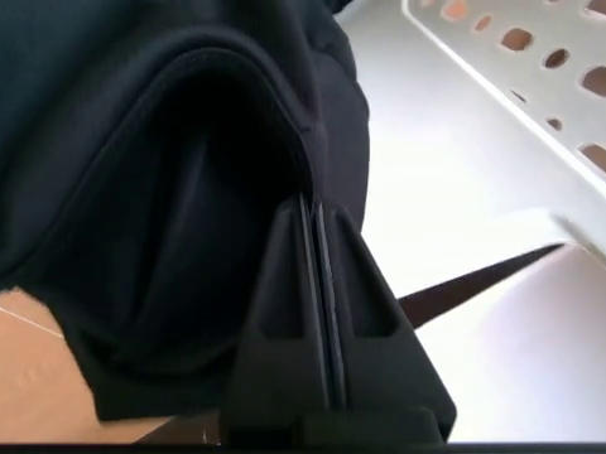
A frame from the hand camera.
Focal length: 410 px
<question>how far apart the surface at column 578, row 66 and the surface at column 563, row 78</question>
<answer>I get 9 millimeters.</answer>
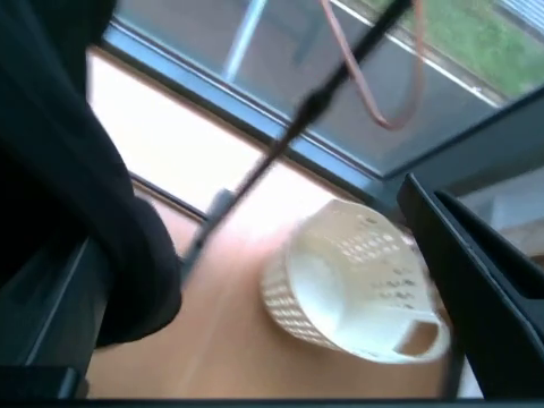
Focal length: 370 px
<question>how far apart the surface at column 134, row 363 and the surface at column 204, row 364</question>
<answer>I get 176 millimeters.</answer>
